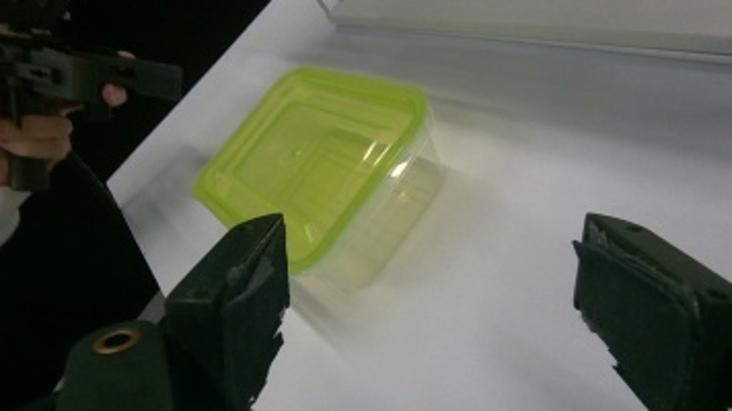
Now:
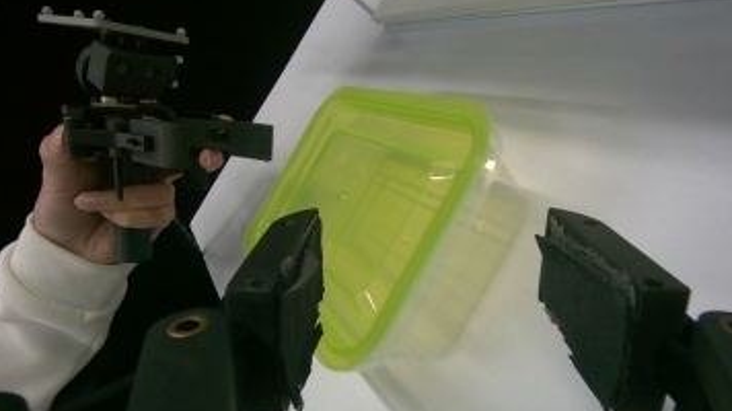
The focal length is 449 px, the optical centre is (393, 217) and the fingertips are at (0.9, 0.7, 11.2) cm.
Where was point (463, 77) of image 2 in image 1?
[403, 77]
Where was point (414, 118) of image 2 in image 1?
[365, 96]
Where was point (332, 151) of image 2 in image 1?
[283, 121]
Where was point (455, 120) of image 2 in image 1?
[401, 101]
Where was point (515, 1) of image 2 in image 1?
[452, 24]
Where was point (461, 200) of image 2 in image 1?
[390, 170]
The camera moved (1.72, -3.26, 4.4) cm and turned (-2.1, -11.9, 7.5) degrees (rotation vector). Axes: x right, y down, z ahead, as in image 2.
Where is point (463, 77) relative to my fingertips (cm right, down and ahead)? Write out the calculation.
Same point in image 1: (403, 77)
Lens distortion: small
Without the rotation = (403, 77) rotated by (2.1, 11.9, -7.5) degrees = (478, 49)
Parallax in y = 49 - 77 = -28 px
Pixels from centre = 49 - 217 = -168 px
Depth = (focal length * move down - pixels from centre * move ahead) / parallax = (449 * (-3.26) - (-168) * 4.4) / (-28) = (-1463.74 - (-739.2)) / (-28) = -724.54 / (-28) = 25.9 cm
Right of the camera = (x - centre x) * depth / focal length = (463 - 393) * 25.9 / 449 = 4.0 cm
Down from the camera = (y - centre y) * depth / focal length = (77 - 217) * 25.9 / 449 = -8.1 cm
From the fingertips = (right, down, depth) - fingertips = (4.0, -8.1, 25.9) - (0.9, 0.7, 11.2) = (3.1, -8.8, 14.7) cm
Between the fingers? no
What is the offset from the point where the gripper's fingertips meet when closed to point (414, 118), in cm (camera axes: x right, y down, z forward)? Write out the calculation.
Same point in image 1: (365, 96)
Lens distortion: small
Without the rotation = (365, 96) rotated by (2.1, 11.9, -7.5) degrees = (442, 76)
Parallax in y = 76 - 118 = -42 px
Pixels from centre = 76 - 217 = -141 px
Depth = (focal length * move down - pixels from centre * move ahead) / parallax = (449 * (-3.26) - (-141) * 4.4) / (-42) = (-1463.74 - (-620.4)) / (-42) = -843.34 / (-42) = 20.1 cm
Right of the camera = (x - centre x) * depth / focal length = (414 - 393) * 20.1 / 449 = 0.9 cm
Down from the camera = (y - centre y) * depth / focal length = (118 - 217) * 20.1 / 449 = -4.4 cm
From the fingertips = (right, down, depth) - fingertips = (0.9, -4.4, 20.1) - (0.9, 0.7, 11.2) = (0.0, -5.1, 8.9) cm
Between the fingers? no
